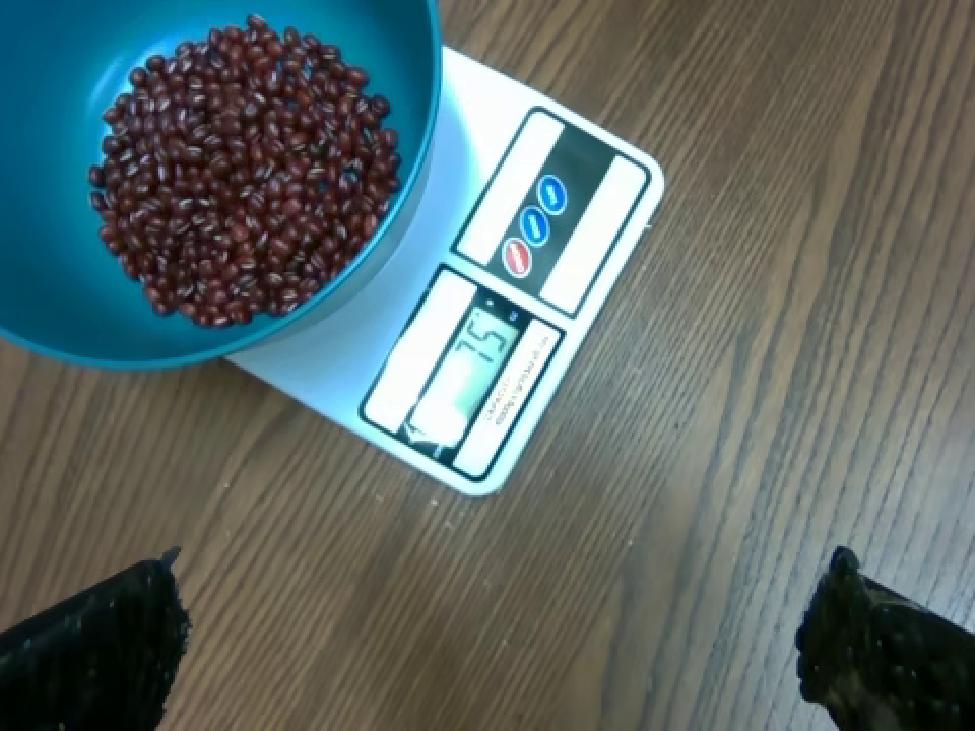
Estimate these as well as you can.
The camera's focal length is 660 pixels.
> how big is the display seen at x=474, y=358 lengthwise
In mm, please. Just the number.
55
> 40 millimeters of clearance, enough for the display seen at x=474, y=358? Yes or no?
yes
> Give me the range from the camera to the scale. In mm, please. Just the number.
255
